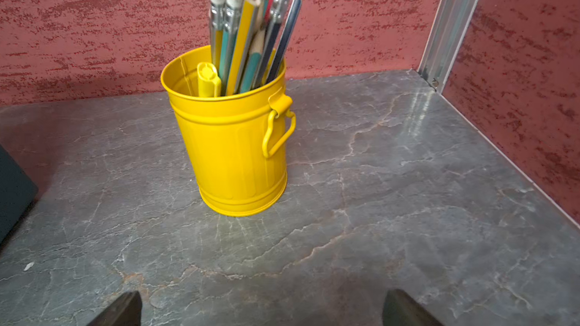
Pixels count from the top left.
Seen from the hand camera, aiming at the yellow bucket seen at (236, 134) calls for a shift up.
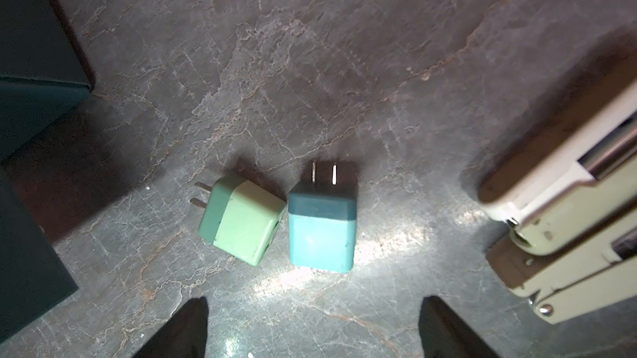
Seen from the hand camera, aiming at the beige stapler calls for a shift up.
